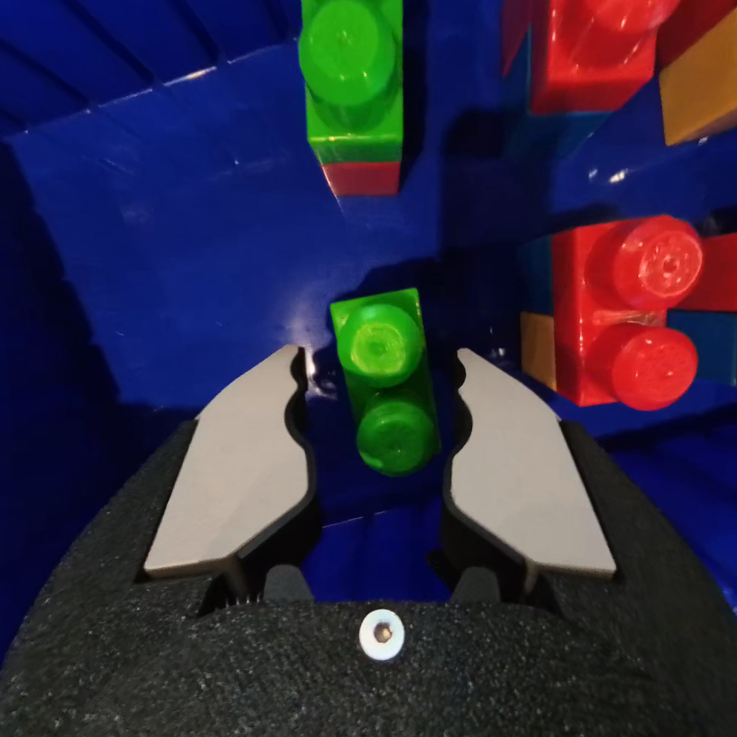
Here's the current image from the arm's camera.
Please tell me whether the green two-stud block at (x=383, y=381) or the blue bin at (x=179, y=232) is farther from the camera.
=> blue bin
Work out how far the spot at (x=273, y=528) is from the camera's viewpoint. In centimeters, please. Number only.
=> 6.5
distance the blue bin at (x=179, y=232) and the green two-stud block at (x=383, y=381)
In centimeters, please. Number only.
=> 14.0
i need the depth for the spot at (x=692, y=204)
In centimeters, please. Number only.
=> 17.3
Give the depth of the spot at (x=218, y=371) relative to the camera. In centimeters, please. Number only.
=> 20.0
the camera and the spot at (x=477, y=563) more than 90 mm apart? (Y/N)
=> N
